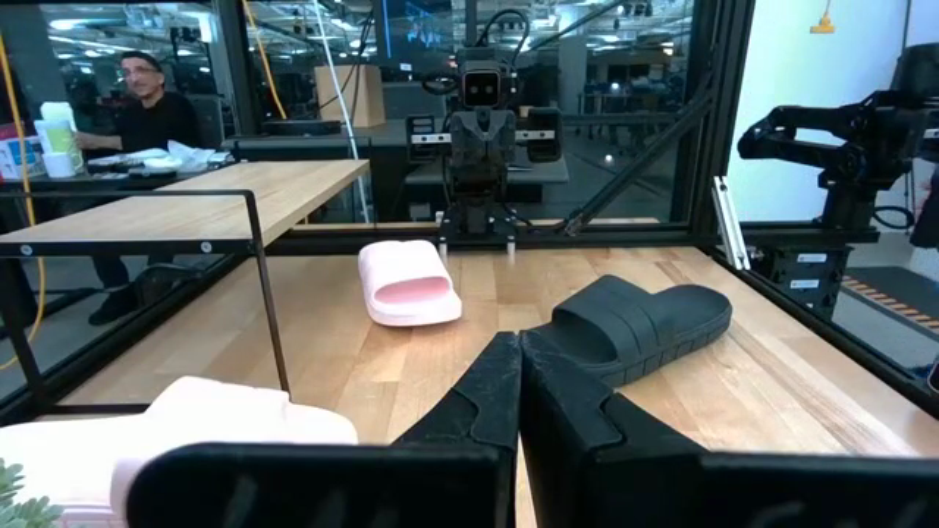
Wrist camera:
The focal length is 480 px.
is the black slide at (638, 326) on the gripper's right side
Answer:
yes
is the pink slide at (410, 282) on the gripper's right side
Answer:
no
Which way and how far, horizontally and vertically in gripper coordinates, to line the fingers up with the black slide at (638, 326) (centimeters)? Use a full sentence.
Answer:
In the gripper frame, pointing the fingers straight at the black slide at (638, 326) calls for a shift of 13.1 centimeters to the right and 13.0 centimeters down.
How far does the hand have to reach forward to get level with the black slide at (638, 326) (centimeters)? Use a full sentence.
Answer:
The gripper's remaining advance to be level with the black slide at (638, 326) is 27.1 centimeters.
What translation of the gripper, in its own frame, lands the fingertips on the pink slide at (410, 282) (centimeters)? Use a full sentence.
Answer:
Using the gripper's own axes, the move from the fingertips to the pink slide at (410, 282) is 8.3 centimeters to the left, 13.9 centimeters down and 39.6 centimeters forward.
